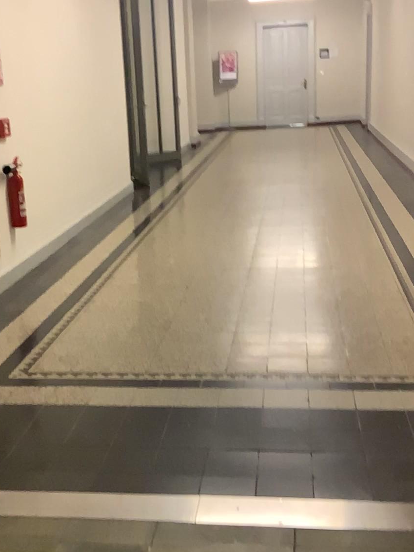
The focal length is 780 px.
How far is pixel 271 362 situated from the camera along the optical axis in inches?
163

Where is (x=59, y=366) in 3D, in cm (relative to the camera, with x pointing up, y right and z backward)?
(-48, -79, -417)

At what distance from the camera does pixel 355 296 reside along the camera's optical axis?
199 inches

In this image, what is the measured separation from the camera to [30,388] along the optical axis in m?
3.89

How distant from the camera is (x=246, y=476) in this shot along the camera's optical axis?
2.98 m

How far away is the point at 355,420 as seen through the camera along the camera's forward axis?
342cm

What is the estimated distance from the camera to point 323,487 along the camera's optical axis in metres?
2.89

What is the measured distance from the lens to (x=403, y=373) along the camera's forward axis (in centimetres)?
391

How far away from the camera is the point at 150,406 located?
3.65 meters

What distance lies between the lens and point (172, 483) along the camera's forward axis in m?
2.93
